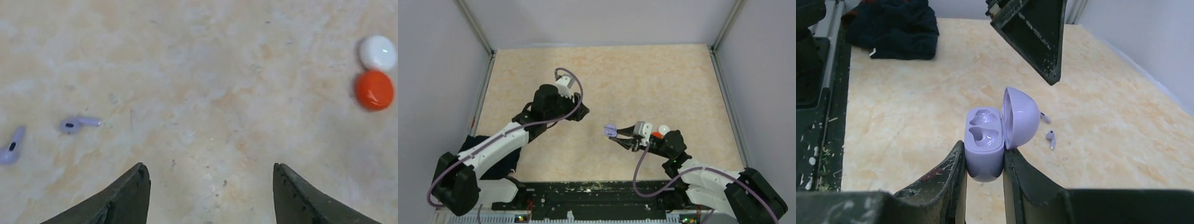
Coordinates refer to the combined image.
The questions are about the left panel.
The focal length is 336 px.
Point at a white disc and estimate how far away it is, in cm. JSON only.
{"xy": [378, 51], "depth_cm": 40.5}
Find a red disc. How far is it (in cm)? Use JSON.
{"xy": [375, 90], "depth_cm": 38.9}
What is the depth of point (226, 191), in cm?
32.3
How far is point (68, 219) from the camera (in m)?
0.09
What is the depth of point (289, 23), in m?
0.39
